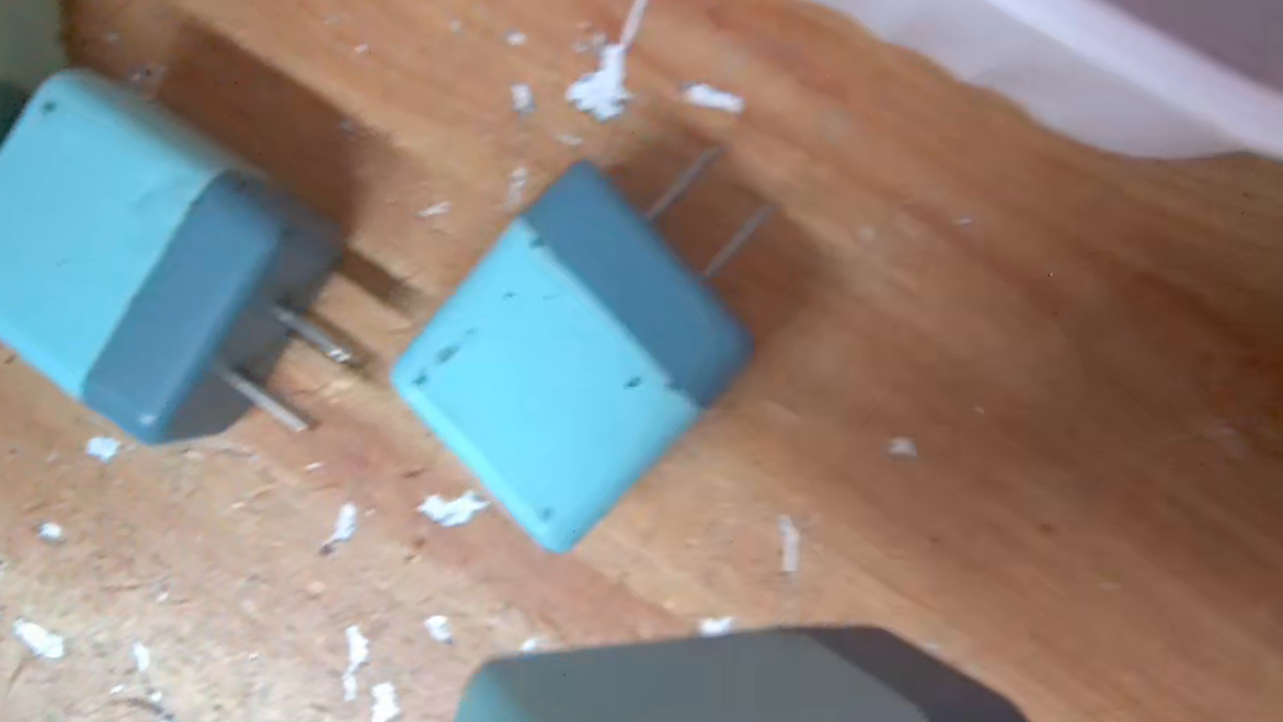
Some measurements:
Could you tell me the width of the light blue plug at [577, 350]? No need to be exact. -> Roughly 44 millimetres
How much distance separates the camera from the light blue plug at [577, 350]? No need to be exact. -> Roughly 149 millimetres
